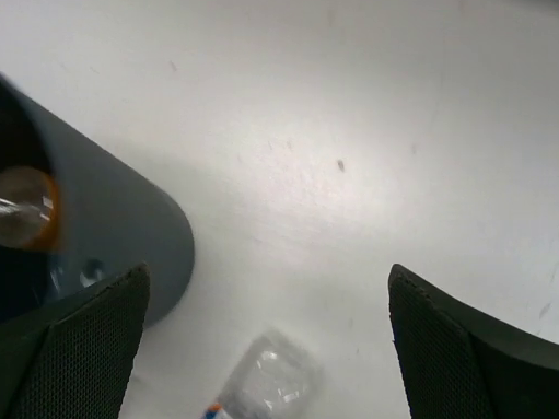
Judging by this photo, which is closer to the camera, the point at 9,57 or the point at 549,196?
the point at 549,196

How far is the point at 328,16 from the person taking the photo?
449 millimetres

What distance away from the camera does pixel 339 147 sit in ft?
1.40

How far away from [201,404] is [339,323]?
6.09 inches

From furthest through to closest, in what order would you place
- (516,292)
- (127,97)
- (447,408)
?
(127,97) > (516,292) > (447,408)

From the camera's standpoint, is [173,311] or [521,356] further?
[173,311]

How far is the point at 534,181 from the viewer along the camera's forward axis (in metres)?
0.40

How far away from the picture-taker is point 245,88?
447 millimetres

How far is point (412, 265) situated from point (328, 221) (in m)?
0.09

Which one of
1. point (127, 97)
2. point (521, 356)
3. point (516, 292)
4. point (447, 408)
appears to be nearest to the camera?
point (521, 356)

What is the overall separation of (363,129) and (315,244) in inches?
4.87

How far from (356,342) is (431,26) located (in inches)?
12.75

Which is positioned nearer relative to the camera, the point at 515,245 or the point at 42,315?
the point at 42,315

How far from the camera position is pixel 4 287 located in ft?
1.19

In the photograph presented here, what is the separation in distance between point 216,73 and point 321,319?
27.3 centimetres

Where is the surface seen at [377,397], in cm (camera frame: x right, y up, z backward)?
(9.2, -17.6, -39.0)

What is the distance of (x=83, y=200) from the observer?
0.685 ft

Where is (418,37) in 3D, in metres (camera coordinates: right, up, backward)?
(0.141, 0.174, -0.436)

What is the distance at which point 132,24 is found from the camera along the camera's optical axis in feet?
1.54

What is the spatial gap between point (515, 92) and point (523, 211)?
0.12 m

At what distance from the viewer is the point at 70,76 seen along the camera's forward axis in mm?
469

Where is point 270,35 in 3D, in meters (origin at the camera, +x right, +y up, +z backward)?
(-0.009, 0.181, -0.452)

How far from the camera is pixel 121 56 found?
46.7 cm
